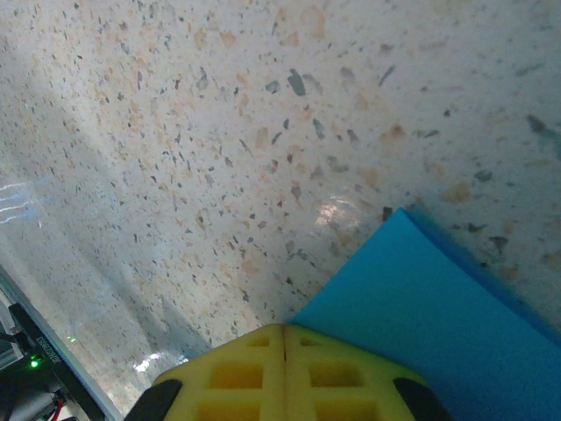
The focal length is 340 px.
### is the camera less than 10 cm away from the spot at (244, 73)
Yes

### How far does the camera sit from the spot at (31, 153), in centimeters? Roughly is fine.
Roughly 18 cm

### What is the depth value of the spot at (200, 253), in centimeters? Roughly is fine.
Roughly 11 cm

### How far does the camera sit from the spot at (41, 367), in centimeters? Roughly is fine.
Roughly 34 cm

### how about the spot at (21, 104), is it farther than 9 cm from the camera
Yes

